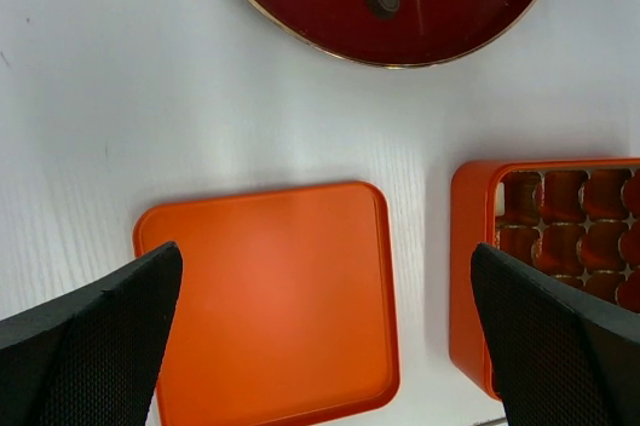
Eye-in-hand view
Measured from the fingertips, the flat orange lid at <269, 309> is 226 millimetres away.
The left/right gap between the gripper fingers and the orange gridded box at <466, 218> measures 106 millimetres right.
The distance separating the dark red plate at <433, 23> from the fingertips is 276 millimetres.
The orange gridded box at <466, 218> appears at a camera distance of 370 millimetres.
